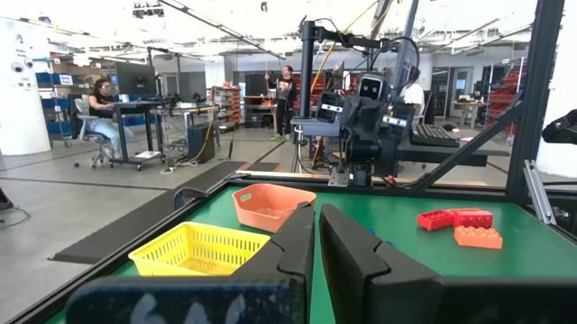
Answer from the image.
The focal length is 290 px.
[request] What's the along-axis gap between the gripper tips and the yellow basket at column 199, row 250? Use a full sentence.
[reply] In the pointing direction, the distance still to close between the jaws and the yellow basket at column 199, row 250 is 29.5 cm.
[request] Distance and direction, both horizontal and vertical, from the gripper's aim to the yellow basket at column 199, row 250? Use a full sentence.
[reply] Aiming the tool tip at the yellow basket at column 199, row 250 without moving forward requires 15.8 cm to the left and 23.3 cm down.
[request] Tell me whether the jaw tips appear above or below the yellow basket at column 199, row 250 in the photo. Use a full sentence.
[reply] In the photo, the jaw tips are above the yellow basket at column 199, row 250.
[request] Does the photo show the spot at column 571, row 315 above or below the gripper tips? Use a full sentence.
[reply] In the photo, the spot at column 571, row 315 is below the gripper tips.
